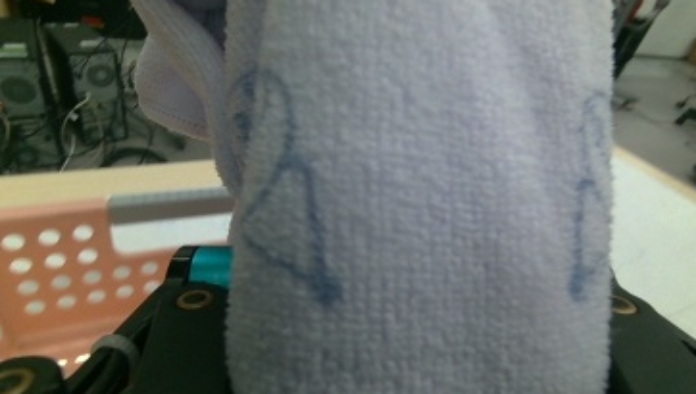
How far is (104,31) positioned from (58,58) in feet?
3.159

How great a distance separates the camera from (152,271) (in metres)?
0.248

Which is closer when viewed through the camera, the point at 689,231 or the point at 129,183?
the point at 129,183

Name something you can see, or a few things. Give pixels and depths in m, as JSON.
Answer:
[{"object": "basket", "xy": [18, 258], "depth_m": 0.208}]

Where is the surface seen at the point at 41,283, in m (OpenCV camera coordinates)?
(-0.168, 0.047, 0.221)

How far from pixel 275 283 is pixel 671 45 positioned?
226.01 inches

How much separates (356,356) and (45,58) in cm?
157.4

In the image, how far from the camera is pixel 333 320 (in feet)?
0.170

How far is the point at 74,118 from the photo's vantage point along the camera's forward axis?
52.33 inches

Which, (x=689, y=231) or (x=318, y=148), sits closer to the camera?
(x=318, y=148)

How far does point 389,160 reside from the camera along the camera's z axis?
0.174ft

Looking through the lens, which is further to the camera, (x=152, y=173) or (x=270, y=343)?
(x=152, y=173)

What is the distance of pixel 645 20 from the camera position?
11.063 feet

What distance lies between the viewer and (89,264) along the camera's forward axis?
0.228 metres

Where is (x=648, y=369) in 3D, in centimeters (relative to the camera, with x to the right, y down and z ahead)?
(4.5, 2.6, 6.2)

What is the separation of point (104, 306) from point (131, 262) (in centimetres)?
3.6

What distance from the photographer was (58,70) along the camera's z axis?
1.283 meters

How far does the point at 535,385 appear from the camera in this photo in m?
0.055
